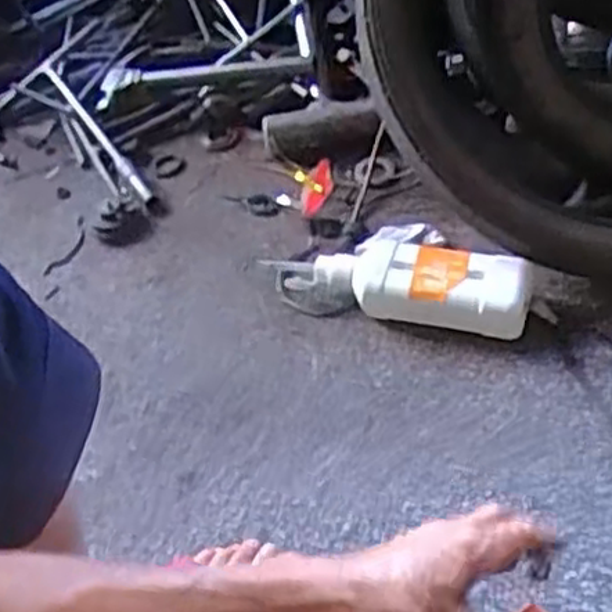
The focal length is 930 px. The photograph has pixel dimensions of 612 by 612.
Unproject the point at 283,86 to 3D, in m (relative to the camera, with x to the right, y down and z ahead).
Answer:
(-0.029, -0.288, 1.215)

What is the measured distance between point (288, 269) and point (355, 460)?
0.240 metres

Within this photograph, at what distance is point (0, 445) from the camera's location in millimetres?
397

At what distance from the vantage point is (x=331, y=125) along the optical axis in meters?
1.139

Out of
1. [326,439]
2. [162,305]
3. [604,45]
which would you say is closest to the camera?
[326,439]

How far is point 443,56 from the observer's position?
3.742 feet

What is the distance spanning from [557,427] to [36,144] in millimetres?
849

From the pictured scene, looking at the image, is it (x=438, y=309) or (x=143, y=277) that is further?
(x=143, y=277)

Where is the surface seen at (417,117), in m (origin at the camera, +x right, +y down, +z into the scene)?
(0.139, -0.236, 1.143)

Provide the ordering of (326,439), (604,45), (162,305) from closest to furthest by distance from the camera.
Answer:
(326,439) < (162,305) < (604,45)

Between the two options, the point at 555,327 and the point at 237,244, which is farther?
the point at 237,244

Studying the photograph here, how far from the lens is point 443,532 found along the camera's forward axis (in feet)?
1.586

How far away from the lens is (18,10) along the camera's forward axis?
1.557 m

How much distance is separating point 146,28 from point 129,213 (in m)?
0.457

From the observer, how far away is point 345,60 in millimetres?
1274

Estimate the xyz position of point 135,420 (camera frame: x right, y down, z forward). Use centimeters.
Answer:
(-16.6, 11.1, 92.9)

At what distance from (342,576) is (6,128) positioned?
3.578ft

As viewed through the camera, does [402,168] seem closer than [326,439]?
No

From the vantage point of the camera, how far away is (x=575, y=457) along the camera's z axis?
79.7 cm

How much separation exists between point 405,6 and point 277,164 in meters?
0.262

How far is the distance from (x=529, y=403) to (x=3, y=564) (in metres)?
0.564

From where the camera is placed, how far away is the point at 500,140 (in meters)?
1.073

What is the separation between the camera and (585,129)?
0.964 meters
